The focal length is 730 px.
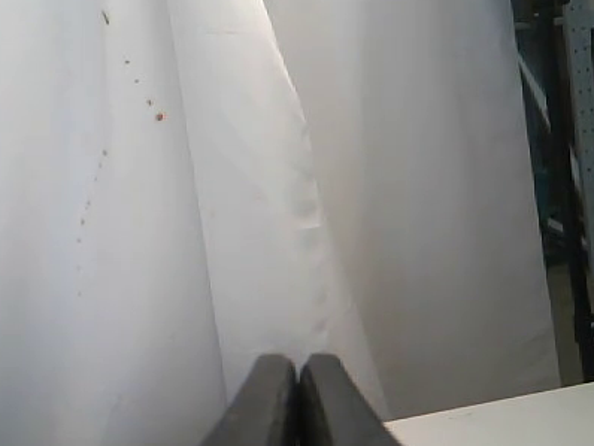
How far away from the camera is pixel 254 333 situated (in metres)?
0.855

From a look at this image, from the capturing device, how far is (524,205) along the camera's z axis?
3.107 feet

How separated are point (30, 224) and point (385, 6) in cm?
49.1

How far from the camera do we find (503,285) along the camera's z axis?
959mm

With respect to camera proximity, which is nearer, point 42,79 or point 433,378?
point 42,79

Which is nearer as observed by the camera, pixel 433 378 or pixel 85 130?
pixel 85 130

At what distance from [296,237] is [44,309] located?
0.313 metres

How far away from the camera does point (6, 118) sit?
81.8cm

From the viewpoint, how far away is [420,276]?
94.5cm

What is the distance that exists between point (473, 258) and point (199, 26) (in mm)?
448

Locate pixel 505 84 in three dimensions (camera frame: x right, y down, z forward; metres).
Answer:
(0.258, -0.172, 0.924)

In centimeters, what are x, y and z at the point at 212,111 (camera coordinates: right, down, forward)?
(-9.2, -12.2, 80.8)

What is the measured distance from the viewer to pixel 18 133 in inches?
32.44

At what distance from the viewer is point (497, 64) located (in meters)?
0.920

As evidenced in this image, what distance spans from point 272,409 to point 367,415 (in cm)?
1.2

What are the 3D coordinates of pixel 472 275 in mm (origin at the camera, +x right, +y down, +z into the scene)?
(227, 68, 953)

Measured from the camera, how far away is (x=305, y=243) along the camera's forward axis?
0.840m

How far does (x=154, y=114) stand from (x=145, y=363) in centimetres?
29.8

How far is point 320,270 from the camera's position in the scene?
85.3cm

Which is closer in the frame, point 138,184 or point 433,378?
point 138,184

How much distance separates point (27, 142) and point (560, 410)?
0.623 m
